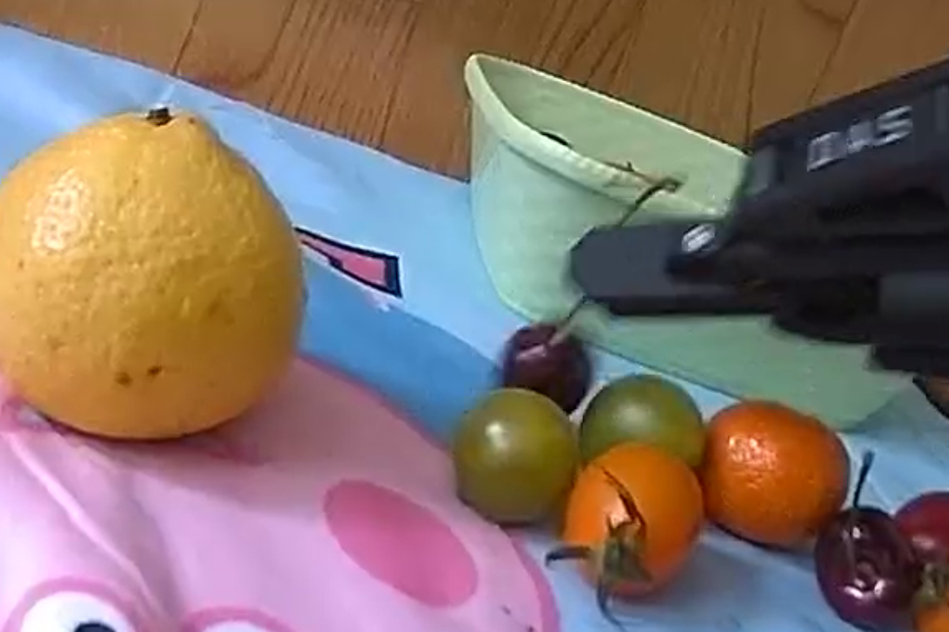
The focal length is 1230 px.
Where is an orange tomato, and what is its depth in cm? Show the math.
Position in the image: (631, 522)
Edges: (585, 466), (679, 567)
Apparent span = sqrt((679 - 585)^2 + (567 - 466)^2) = 138 px
Real span ≈ 2.7 cm
Distance from the camera = focal length * real span / apparent span = 1230 * 2.7 / 138 = 24.1 cm
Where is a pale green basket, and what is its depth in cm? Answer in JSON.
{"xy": [566, 155], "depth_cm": 32.6}
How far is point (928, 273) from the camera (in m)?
0.183
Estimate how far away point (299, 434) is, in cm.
25.2
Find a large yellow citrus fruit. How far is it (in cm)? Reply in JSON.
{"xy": [136, 276], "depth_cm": 20.4}
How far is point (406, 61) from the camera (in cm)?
50.3
